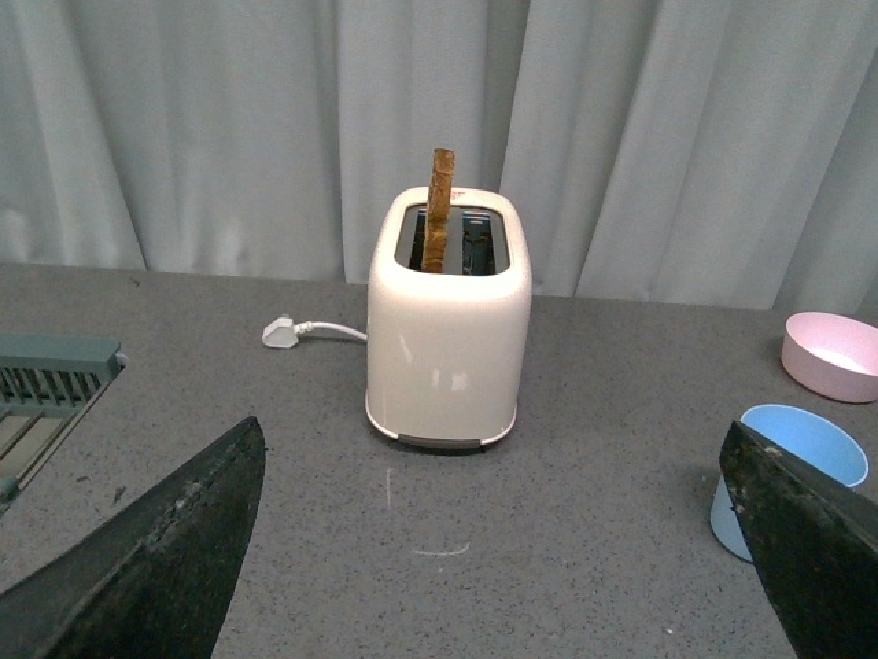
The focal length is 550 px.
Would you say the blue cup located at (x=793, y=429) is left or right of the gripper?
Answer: right
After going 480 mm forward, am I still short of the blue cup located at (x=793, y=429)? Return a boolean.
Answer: false
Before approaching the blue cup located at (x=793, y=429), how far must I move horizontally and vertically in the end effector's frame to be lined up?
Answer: 257 mm right, then 197 mm down
